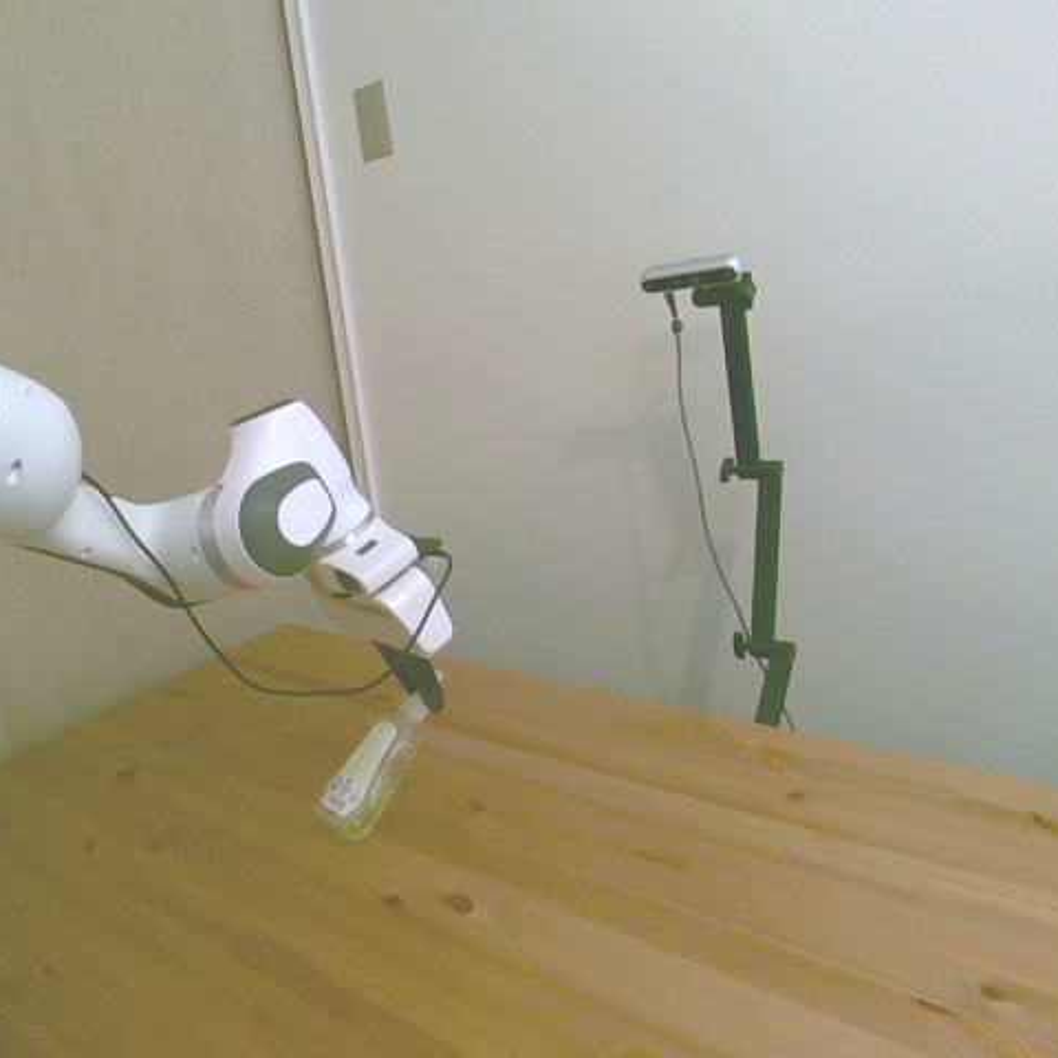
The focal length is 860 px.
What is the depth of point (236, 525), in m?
0.689
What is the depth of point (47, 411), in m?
0.542
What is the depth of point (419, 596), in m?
0.769
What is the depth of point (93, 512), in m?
0.692
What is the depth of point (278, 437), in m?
0.747
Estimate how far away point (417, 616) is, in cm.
76.7
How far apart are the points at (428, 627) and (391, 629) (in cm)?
5.0
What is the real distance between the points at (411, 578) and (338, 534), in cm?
7.8
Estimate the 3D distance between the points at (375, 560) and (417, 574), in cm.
4.0
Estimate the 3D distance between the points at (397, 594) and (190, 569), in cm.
17.9
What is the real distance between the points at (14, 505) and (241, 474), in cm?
21.4
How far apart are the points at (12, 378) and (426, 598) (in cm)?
38.4
